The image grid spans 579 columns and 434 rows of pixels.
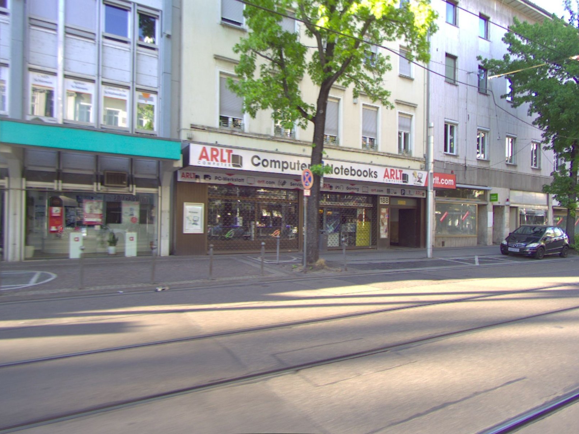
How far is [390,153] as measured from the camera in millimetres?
19695

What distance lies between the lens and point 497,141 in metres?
24.9

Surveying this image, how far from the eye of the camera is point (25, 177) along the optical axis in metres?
11.6

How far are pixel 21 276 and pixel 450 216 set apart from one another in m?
25.6

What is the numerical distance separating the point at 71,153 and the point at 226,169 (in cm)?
484

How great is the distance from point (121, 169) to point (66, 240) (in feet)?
11.9

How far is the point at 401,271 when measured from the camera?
12.1 metres

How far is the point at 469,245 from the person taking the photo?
22.2 metres

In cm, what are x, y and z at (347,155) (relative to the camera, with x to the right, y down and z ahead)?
(292, -296, 1807)

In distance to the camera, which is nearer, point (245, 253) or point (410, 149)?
point (245, 253)

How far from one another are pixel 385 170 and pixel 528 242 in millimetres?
8088

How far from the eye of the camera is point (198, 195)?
14041 mm

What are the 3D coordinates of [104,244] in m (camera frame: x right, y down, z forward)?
(-7.66, 1.08, 14.48)

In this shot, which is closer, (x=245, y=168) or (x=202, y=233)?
(x=245, y=168)

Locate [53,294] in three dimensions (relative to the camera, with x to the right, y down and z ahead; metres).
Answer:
(-5.26, 1.66, 7.77)

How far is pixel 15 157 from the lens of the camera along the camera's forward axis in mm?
10772

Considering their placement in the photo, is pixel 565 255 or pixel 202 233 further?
pixel 565 255

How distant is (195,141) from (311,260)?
660 centimetres

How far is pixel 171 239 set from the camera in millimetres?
14111

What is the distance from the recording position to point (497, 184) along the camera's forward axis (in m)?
24.7

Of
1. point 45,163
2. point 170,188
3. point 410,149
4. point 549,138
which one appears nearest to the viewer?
point 45,163

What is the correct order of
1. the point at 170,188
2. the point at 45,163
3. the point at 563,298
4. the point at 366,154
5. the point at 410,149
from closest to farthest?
the point at 563,298 → the point at 45,163 → the point at 170,188 → the point at 366,154 → the point at 410,149

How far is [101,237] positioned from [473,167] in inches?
864
